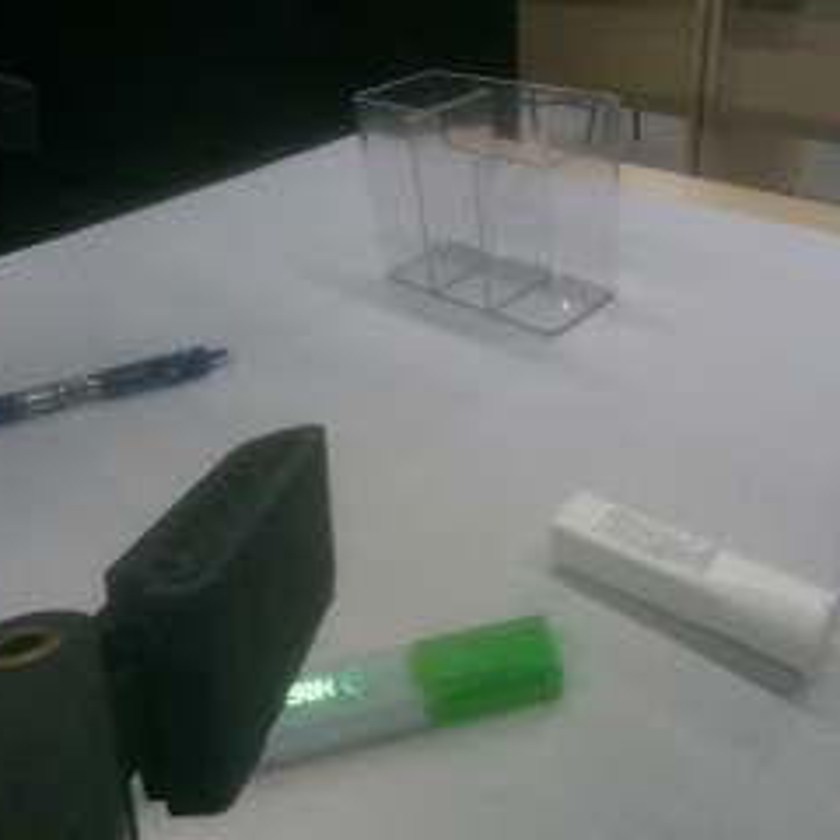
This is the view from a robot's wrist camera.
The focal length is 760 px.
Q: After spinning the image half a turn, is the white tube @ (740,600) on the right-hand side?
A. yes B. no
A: B. no
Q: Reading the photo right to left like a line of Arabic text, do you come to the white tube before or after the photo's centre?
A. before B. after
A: A. before
